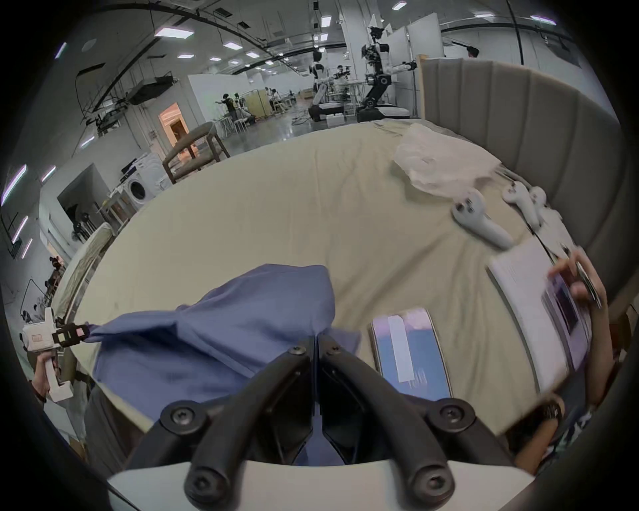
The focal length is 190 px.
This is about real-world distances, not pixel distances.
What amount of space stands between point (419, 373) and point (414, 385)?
1.4 cm

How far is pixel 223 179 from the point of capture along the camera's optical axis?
0.652 m

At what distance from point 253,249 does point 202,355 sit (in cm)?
20.6

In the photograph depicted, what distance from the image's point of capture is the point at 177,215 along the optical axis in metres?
0.550

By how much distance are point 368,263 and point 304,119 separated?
4718 mm

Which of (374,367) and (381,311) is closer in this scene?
(374,367)

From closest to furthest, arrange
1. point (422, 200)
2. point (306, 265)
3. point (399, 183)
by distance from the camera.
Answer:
point (306, 265) → point (422, 200) → point (399, 183)

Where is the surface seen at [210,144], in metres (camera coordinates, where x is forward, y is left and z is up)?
(1.323, 0.979, 1.003)

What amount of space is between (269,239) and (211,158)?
5.238 feet

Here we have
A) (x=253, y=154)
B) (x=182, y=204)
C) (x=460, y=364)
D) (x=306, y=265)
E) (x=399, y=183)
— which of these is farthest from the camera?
(x=253, y=154)

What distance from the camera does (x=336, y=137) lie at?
2.240 ft

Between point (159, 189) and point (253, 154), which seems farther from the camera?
point (159, 189)

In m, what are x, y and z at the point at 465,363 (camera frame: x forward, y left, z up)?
(0.147, -0.162, -0.120)

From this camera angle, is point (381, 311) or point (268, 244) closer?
point (381, 311)

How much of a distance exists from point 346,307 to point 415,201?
24.9 cm

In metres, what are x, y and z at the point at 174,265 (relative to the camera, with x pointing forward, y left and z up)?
(0.364, 0.347, -0.022)

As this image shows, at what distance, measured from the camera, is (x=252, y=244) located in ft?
1.131

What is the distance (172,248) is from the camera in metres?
0.415

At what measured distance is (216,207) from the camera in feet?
1.616

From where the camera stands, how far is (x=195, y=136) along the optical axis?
1.469 metres

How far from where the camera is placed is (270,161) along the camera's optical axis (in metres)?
0.638

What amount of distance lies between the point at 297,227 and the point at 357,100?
14.999 feet

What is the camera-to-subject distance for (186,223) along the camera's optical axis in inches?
19.03
